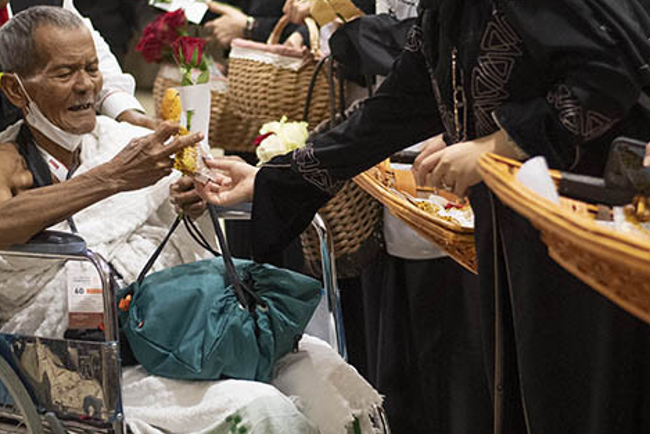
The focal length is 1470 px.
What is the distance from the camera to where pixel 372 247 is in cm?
345

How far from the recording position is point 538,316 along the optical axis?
7.88 ft

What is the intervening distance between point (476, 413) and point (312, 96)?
0.89 meters

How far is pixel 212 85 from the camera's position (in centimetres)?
416

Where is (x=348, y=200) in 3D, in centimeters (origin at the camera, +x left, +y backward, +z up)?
(-5, -337, 4)

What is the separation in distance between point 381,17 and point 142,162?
90 centimetres

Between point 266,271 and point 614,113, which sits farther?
point 266,271

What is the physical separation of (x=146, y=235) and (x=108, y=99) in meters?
0.35

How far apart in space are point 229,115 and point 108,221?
97 centimetres

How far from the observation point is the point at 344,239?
3386 millimetres

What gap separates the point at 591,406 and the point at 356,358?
1450mm

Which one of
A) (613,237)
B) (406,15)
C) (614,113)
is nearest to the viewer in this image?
(613,237)

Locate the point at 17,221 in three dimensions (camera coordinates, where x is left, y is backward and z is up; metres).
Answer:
(0.58, -2.84, -0.01)

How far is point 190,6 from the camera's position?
419 cm

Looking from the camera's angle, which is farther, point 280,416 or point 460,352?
point 460,352

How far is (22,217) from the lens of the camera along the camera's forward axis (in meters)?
2.84

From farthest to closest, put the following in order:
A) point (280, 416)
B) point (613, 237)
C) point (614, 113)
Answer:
point (280, 416)
point (614, 113)
point (613, 237)

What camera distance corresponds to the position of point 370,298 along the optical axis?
3.64 metres

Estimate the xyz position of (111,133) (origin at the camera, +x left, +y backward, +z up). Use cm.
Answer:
(46, -322, 18)

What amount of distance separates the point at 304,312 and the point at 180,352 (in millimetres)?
257

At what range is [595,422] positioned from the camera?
2373mm

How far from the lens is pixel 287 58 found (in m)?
3.72
